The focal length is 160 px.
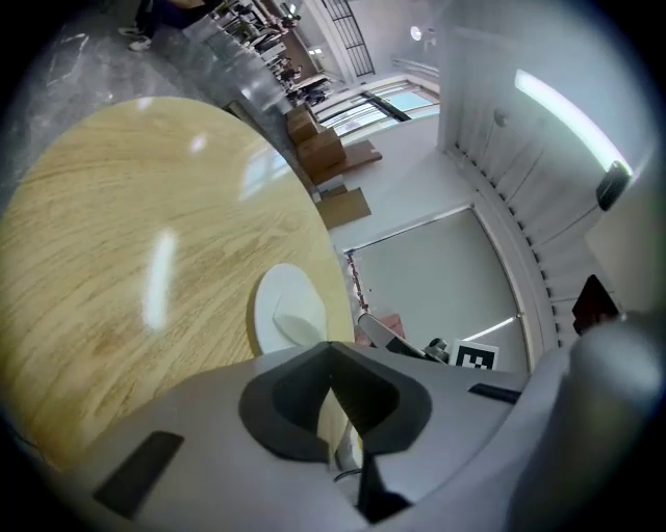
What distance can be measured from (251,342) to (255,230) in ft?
0.43

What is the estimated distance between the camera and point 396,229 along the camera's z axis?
2.15 meters

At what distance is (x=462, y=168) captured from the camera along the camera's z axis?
5.902ft

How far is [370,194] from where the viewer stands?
7.757ft

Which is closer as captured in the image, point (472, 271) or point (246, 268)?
point (246, 268)

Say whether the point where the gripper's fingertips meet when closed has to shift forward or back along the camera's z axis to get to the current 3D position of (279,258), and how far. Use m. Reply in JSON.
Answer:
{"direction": "forward", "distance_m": 0.108}

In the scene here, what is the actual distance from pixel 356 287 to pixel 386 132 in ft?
10.35

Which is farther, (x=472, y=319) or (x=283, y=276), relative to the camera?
(x=472, y=319)

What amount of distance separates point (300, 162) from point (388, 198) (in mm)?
1483

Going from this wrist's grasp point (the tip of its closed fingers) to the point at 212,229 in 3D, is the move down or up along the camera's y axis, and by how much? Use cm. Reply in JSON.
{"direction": "up", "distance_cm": 8.8}

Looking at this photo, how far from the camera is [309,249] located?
0.33 metres

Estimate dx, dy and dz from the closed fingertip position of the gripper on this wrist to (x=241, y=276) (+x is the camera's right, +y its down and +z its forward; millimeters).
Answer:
(-96, -43, 35)

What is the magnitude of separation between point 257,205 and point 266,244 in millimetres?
61

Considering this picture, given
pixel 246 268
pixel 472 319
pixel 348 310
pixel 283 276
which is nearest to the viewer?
pixel 246 268

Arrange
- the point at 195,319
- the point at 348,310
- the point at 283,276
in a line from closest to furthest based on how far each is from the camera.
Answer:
the point at 195,319
the point at 283,276
the point at 348,310

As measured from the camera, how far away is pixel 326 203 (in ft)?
8.46

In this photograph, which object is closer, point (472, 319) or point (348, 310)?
point (348, 310)

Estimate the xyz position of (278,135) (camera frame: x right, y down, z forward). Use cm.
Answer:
(-69.3, -176.2, 170.4)

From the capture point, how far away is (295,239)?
0.28 meters

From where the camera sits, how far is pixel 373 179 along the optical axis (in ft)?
7.91

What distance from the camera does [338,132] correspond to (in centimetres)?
354.1

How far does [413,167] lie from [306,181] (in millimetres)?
1787

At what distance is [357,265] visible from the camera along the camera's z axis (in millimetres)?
2326

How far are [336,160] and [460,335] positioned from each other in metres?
3.19

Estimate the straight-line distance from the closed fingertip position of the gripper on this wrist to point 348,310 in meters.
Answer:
0.36

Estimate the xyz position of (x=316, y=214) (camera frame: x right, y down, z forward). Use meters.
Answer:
(-0.039, -0.155, 0.457)

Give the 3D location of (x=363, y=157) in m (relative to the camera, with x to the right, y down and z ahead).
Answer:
(0.569, -1.841, 2.320)
